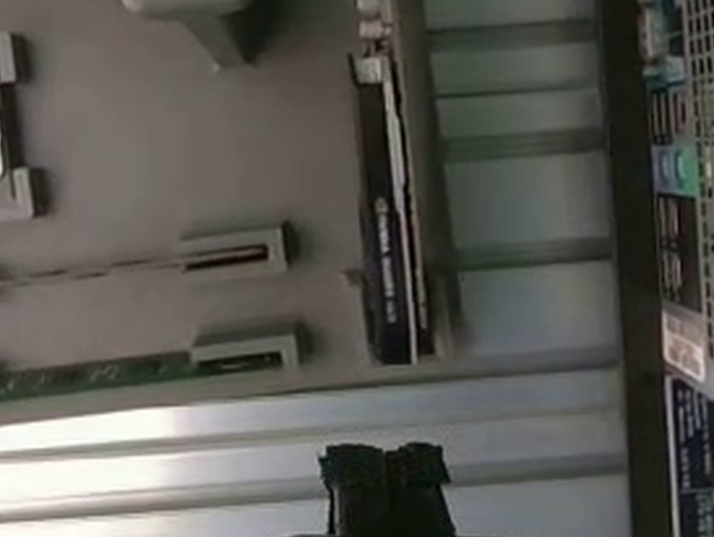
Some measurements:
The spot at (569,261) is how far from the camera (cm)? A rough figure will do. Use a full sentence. In this image, the depth of the spot at (569,261) is roughly 37 cm.
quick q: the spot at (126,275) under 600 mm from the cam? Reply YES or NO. YES.
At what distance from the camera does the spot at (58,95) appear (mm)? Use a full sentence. Relative to the camera, the spot at (58,95) sits at a depth of 354 mm.
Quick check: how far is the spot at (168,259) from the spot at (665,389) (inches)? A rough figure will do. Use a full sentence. The actual distance between the spot at (168,259) and the spot at (665,389) is close to 7 in.
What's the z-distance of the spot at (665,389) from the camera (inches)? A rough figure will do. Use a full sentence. The spot at (665,389) appears at a camera distance of 14 in.
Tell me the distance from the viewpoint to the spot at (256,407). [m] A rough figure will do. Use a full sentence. From the lens, the spot at (256,407) is about 0.38 m away.
